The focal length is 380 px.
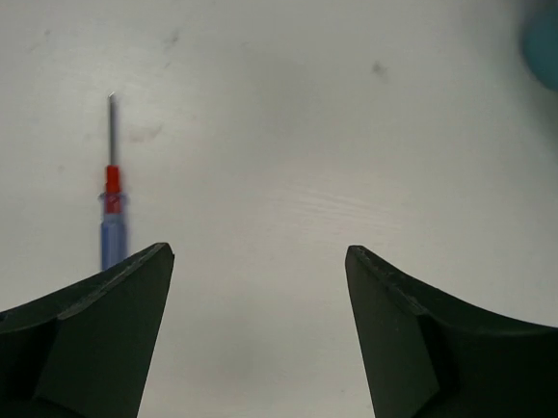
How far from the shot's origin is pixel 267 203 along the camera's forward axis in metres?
0.336

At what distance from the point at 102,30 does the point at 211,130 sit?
0.374 feet

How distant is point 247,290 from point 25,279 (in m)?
0.175

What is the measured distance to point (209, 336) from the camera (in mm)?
326

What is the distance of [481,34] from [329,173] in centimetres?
22.9

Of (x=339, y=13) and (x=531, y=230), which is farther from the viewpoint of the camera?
(x=531, y=230)

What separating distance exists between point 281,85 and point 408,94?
13.0cm

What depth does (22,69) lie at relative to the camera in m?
0.278

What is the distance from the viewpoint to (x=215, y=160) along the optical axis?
321 mm

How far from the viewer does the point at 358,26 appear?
13.99 inches

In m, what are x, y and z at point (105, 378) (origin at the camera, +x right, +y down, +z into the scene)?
(-0.043, 0.042, 0.092)

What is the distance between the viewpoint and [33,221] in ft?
0.929

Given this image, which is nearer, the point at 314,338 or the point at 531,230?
the point at 314,338

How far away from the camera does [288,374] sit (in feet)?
1.140

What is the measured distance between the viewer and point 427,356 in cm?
7.4

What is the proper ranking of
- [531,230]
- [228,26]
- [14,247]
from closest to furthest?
[14,247], [228,26], [531,230]

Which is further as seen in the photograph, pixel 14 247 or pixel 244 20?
pixel 244 20

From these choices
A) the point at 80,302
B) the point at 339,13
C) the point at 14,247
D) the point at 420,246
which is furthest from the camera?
the point at 420,246

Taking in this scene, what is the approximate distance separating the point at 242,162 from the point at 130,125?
0.314 ft

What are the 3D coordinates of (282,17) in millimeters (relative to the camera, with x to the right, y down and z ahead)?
(3, -170, 334)

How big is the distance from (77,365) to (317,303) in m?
0.290

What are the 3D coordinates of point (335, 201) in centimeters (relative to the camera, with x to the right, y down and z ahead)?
(5.3, -0.7, 35.5)

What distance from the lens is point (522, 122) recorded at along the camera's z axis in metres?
0.414
